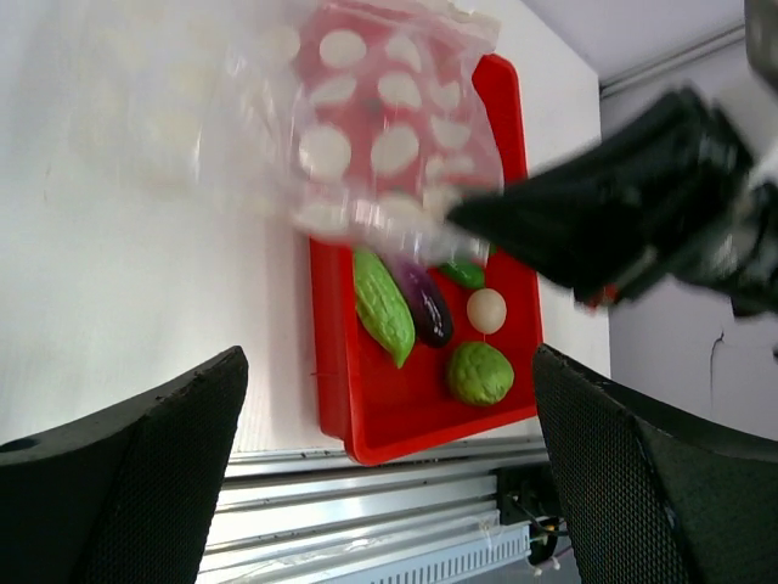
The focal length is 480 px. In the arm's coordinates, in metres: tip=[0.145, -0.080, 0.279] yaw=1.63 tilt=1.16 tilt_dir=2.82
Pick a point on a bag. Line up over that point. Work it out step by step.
Bag: pixel (364, 121)
Spot straight below the gripper: (152, 356)
Offset right in the picture: about 0.035 m
Offset up in the picture: about 0.109 m
Picture right, in the arm's axes = (cos(yaw), sin(yaw)) = (cos(1.63), sin(1.63)) = (-0.059, 0.998)
Picture up, in the arm's axes = (-sin(yaw), cos(yaw)) = (-0.998, -0.059)
Move = offset right * picture right + offset up * picture up = 0.035 * (-0.059, 0.998) + 0.109 * (-0.998, -0.059) = (-0.111, 0.028) m
Target = tip + move = (0.145, -0.080) + (-0.111, 0.028) = (0.034, -0.052) m
Distance to move = sqrt((-0.111)^2 + 0.028^2) = 0.114 m
Lined up already (within 0.02 m)? 0.114 >= 0.02, so no
